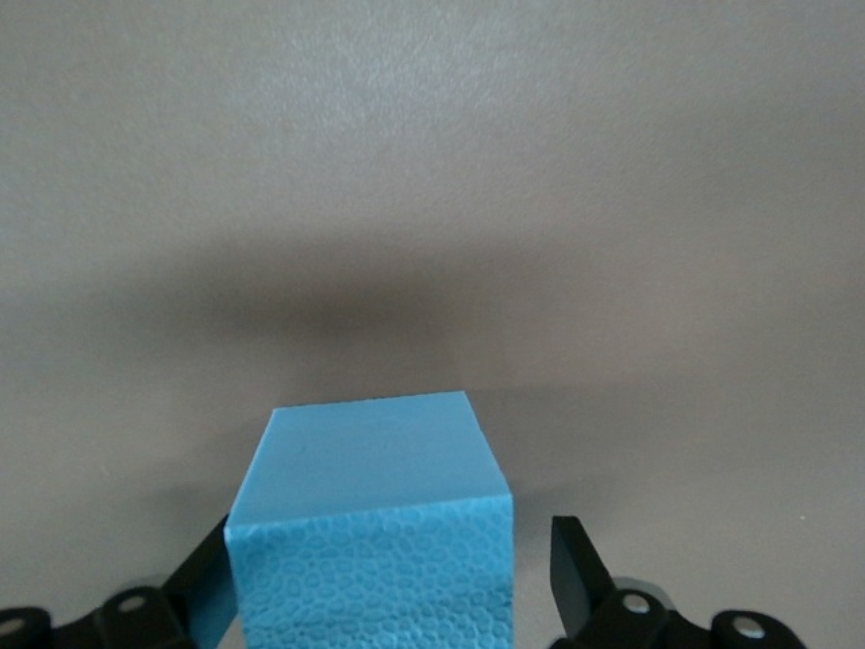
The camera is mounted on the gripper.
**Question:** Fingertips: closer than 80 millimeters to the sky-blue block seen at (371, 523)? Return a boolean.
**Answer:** True

